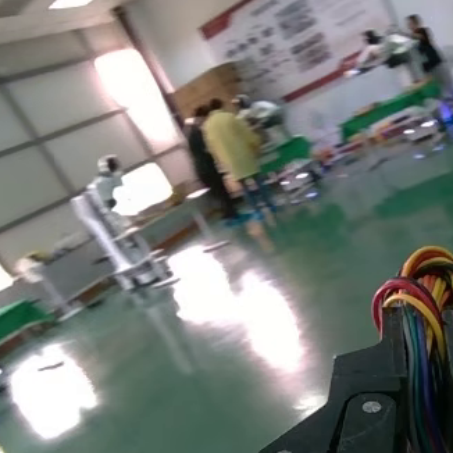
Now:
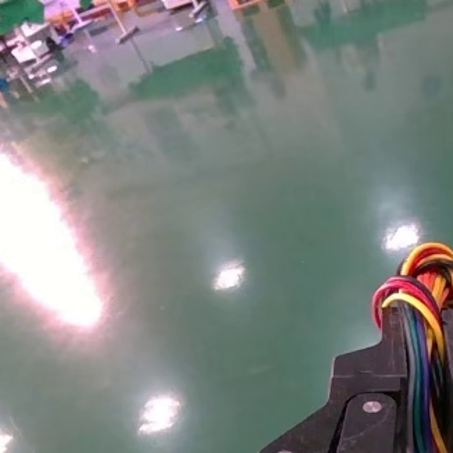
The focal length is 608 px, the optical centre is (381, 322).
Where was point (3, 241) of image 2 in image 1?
[263, 340]
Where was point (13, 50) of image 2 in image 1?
[283, 181]
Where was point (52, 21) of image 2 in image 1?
[316, 156]
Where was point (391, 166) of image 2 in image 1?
out of view
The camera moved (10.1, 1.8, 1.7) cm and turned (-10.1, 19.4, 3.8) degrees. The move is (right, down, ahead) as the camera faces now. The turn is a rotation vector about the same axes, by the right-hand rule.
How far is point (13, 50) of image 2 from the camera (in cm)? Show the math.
In image 1: (283, 181)
Lens distortion: too large to triangulate
Estimated depth ≈ 728.9 cm
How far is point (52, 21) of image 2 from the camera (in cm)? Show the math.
In image 1: (316, 156)
Lens distortion: too large to triangulate
Estimated depth ≈ 733.4 cm
